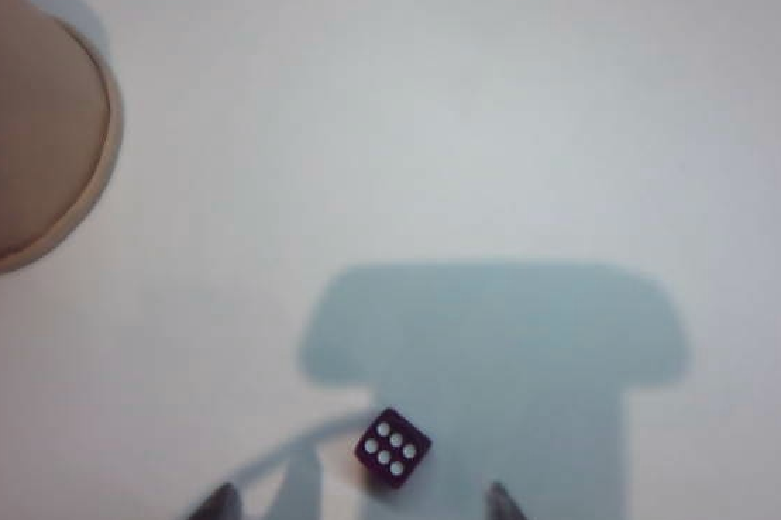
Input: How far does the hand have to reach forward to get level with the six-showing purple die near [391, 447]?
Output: About 2.4 cm
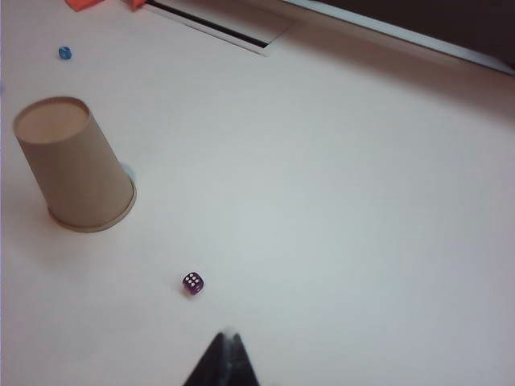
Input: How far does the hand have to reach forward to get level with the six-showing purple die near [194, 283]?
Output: About 13.7 cm
